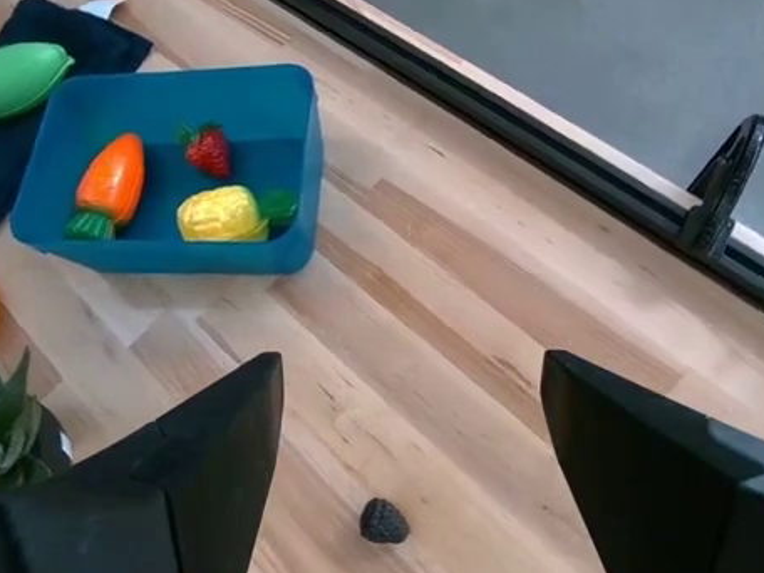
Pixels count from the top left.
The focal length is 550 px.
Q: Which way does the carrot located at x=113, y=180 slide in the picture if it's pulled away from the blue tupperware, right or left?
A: left
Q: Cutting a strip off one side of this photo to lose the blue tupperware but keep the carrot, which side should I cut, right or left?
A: right
